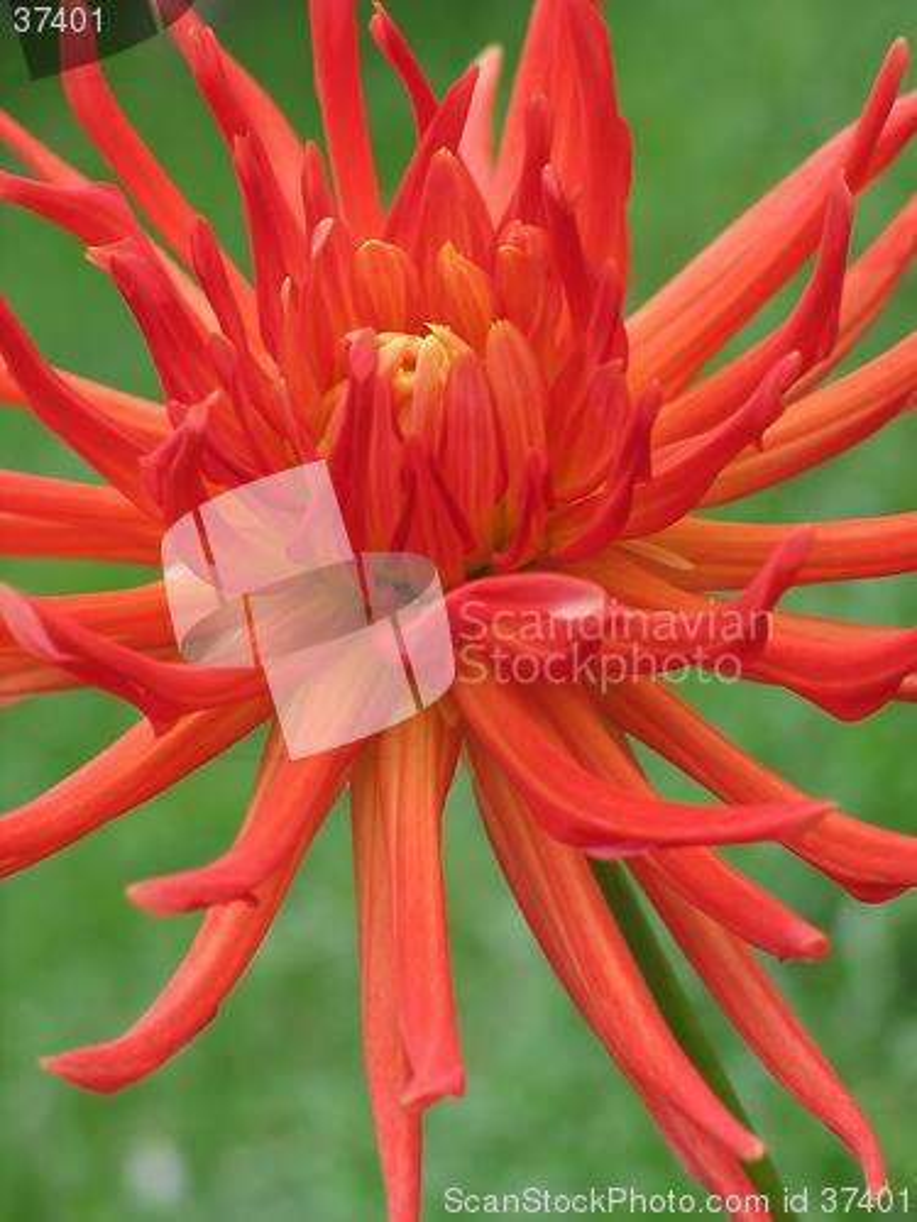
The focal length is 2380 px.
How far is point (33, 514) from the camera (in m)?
0.347
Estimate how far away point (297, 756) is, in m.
0.334
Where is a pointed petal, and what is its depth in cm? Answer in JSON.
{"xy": [592, 954], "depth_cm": 32.3}
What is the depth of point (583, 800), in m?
0.311
